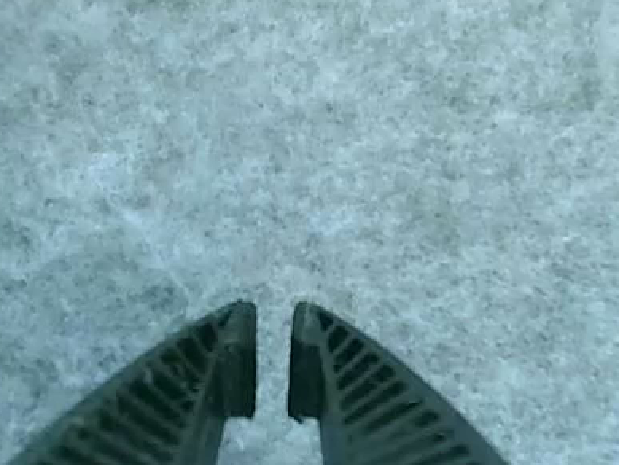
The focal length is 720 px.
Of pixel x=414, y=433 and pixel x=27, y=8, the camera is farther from pixel x=27, y=8.
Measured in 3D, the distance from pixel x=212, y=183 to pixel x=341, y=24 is 47 mm.
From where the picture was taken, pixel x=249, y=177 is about 151 mm away.
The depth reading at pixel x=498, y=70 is 161 mm.
